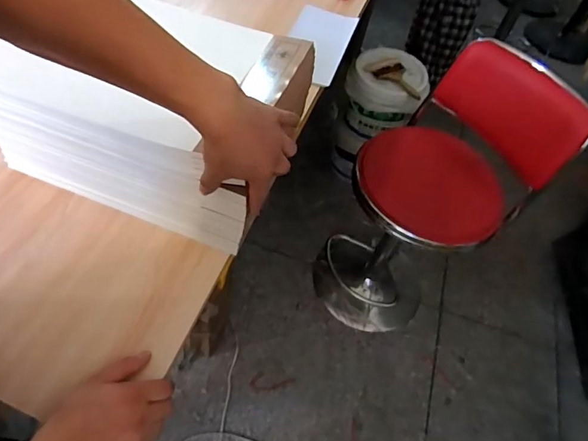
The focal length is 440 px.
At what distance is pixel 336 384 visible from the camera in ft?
4.49

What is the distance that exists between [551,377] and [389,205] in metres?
0.87

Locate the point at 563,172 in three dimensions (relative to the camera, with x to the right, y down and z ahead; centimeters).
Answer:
(115.5, -20.7, 197.2)

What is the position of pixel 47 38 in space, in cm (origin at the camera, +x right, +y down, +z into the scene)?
(-18.5, -13.7, 31.5)

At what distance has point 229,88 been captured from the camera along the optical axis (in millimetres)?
381

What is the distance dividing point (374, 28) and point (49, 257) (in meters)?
2.35

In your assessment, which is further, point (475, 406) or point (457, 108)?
point (475, 406)

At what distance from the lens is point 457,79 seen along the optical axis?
42.63 inches

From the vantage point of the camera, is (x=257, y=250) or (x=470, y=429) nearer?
(x=470, y=429)

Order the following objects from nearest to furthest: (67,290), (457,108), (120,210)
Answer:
1. (67,290)
2. (120,210)
3. (457,108)

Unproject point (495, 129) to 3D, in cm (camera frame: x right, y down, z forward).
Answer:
(47.1, -21.4, 106.5)

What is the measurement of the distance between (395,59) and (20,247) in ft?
4.18

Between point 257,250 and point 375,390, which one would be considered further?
point 257,250

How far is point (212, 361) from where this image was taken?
1.31 m

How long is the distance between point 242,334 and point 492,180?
2.712ft

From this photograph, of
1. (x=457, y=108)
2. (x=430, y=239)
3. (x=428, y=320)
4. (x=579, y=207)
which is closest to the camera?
(x=430, y=239)

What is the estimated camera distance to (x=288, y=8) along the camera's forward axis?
1.00 metres

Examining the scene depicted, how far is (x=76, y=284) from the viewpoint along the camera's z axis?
565 millimetres

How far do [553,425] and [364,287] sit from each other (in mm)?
710

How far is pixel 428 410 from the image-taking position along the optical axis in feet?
4.37

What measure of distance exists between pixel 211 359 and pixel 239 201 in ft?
3.08

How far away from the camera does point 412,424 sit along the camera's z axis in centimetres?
127.5

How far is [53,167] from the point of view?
0.60 meters
